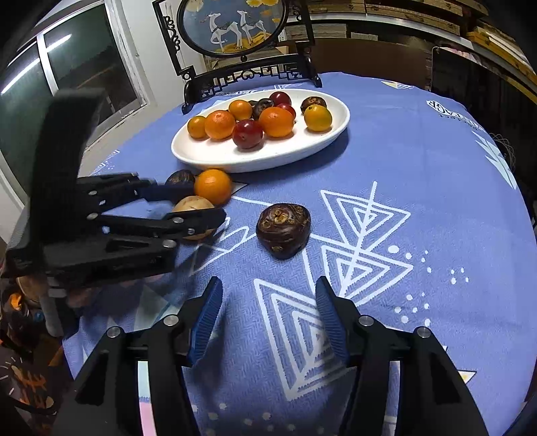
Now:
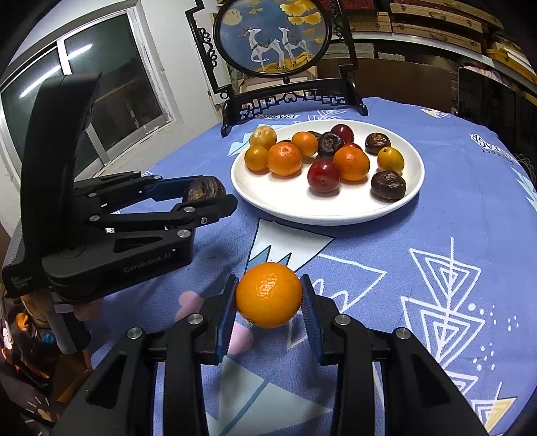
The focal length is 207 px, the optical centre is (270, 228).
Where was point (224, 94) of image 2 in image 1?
[186, 75]
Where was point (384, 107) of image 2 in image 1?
[343, 80]
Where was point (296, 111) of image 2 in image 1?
[253, 87]
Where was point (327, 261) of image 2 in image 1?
[236, 202]
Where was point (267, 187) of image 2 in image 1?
[203, 150]
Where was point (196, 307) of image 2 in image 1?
hidden
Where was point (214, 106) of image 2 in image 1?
hidden
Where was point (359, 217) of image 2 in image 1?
[260, 159]
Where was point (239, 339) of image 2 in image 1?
hidden
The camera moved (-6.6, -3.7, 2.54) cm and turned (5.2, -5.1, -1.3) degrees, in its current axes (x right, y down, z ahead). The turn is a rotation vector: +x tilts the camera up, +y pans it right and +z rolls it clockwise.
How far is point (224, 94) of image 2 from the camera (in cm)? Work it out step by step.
Same point in image 1: (186, 75)
Lens distortion: too large to triangulate
Depth ≈ 49.4 cm
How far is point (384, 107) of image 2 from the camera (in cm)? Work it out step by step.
Same point in image 1: (343, 80)
Lens distortion: too large to triangulate
Depth ≈ 45.0 cm
